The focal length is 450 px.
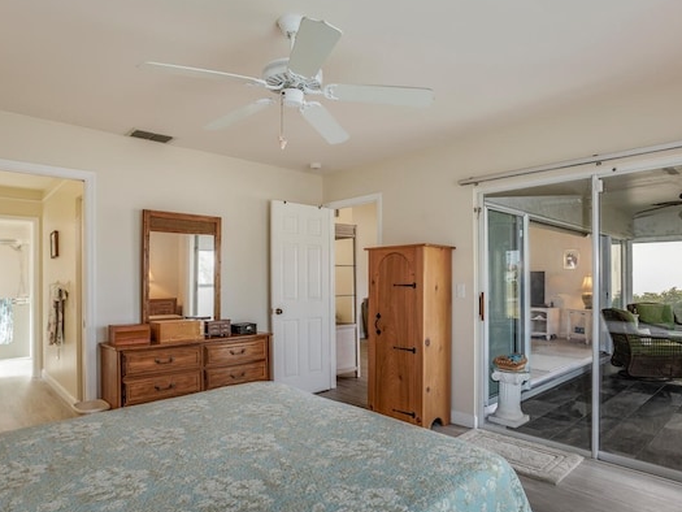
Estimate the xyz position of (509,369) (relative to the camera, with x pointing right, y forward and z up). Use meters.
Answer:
(1.45, 3.76, -0.97)

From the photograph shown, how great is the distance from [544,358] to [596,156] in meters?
1.69

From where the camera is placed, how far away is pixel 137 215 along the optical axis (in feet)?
13.2

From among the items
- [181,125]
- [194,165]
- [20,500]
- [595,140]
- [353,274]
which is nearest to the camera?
[20,500]

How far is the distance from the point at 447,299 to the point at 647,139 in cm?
192

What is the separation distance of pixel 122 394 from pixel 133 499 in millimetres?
2440

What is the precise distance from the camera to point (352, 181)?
503cm

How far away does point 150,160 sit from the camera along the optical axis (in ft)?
13.5

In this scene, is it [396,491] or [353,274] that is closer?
[396,491]

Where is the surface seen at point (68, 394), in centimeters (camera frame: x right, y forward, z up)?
(-292, 494, -149)

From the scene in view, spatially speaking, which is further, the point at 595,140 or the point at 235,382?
the point at 235,382

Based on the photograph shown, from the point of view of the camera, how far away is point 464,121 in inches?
136

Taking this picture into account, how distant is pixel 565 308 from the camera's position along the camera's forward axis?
11.4 ft

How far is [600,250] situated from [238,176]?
3.43m

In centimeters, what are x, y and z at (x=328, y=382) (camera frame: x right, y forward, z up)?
(-14, 512, -145)

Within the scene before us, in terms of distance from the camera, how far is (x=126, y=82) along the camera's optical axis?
9.36 ft

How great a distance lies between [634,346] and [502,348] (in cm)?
109

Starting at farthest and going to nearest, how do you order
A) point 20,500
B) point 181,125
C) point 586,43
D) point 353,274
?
point 353,274 > point 181,125 > point 586,43 > point 20,500

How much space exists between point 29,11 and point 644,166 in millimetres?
3559

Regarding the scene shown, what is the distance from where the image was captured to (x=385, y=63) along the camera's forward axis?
2537 mm

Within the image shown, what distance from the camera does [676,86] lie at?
273cm

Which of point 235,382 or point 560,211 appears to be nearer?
point 560,211

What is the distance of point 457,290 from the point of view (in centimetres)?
395
